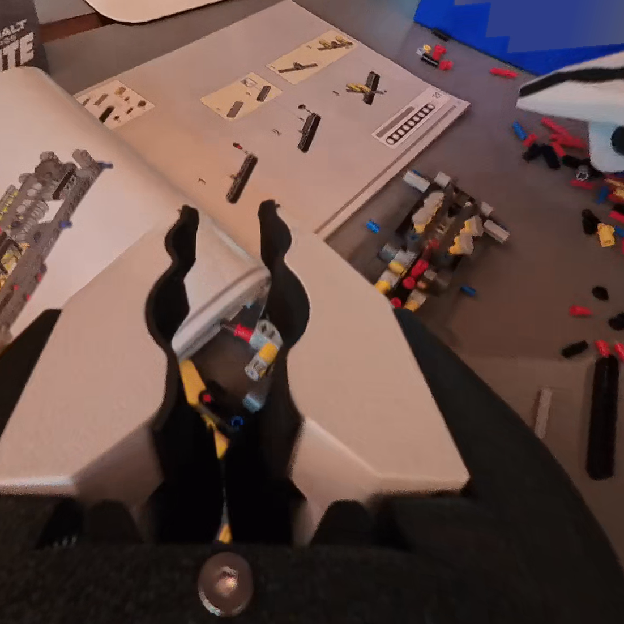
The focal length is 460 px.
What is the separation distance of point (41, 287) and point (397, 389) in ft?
0.592

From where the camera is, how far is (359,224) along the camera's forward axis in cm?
29.2

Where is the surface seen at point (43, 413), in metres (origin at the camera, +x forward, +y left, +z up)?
(0.069, 0.043, -0.016)

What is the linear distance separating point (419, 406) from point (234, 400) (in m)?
0.130

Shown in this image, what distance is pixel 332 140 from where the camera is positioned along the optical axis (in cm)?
32.2

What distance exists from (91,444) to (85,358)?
0.062ft

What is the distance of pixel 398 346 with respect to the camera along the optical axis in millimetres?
92

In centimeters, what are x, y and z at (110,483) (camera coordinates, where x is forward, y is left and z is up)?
(6.3, 2.9, -2.4)

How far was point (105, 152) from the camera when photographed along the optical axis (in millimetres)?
223

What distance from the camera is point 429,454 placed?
0.074m

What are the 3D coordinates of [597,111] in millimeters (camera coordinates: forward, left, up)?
(289, -163, 119)

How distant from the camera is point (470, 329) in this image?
0.277 m

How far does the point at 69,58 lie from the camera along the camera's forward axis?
0.953 feet

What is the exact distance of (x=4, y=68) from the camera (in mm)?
246

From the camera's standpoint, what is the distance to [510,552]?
65 mm
